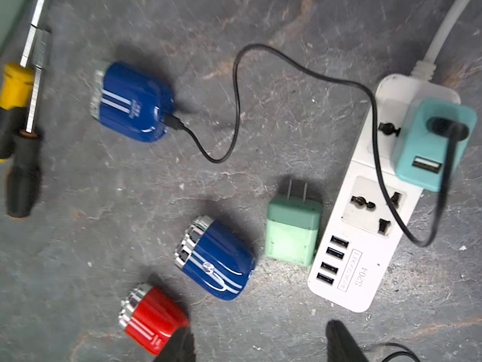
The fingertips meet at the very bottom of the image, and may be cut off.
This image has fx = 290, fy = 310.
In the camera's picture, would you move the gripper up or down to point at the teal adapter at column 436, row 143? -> Up
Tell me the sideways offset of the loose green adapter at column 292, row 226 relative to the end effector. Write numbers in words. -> Right: one inch
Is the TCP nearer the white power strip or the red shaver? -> The white power strip
